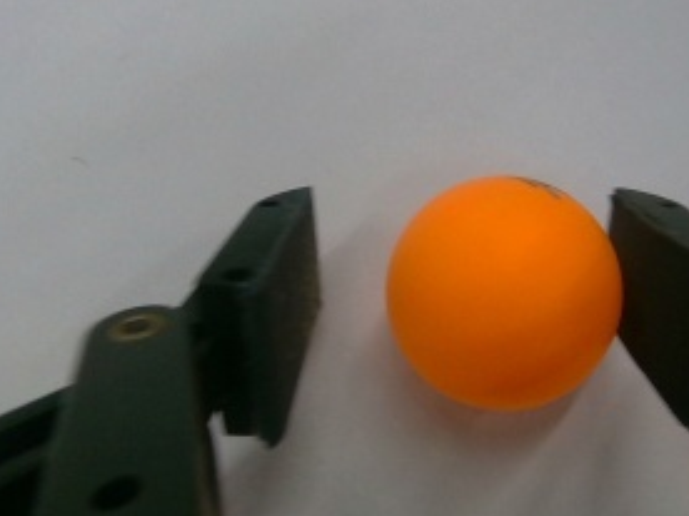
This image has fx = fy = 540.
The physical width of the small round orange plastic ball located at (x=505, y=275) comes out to 3.5 centimetres.
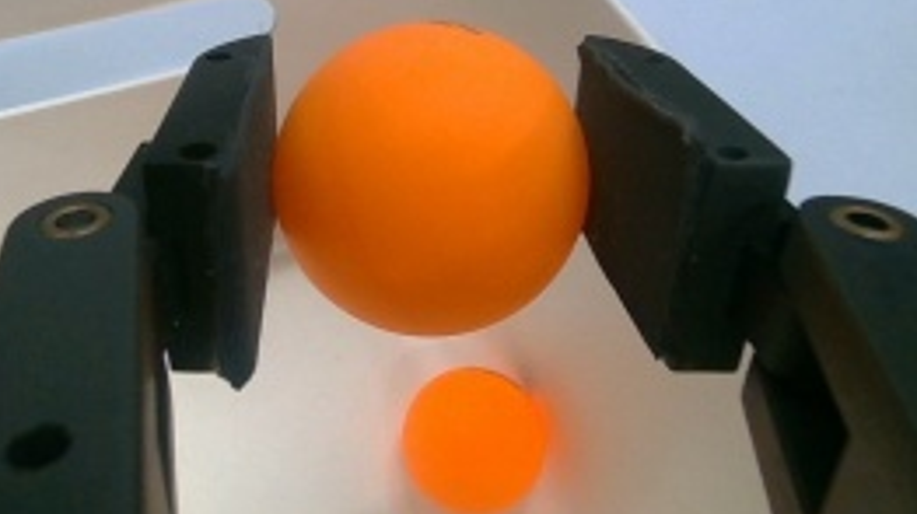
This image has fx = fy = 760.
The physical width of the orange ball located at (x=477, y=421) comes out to 4.1 centimetres.
